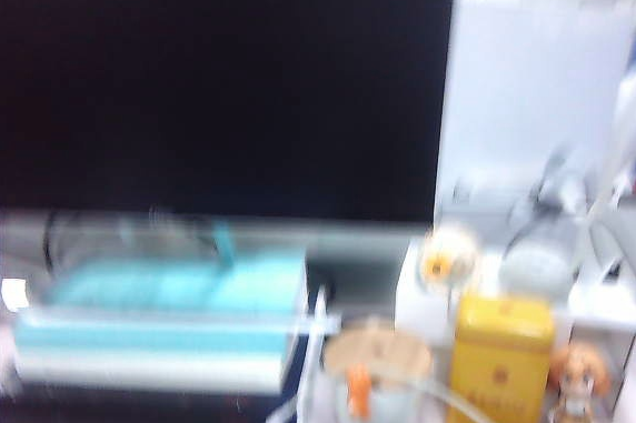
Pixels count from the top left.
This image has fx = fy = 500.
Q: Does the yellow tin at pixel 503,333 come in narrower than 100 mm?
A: Yep.
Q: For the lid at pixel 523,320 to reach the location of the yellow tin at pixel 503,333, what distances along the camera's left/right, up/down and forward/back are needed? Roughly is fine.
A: Left: 20 mm, then down: 11 mm, then back: 9 mm.
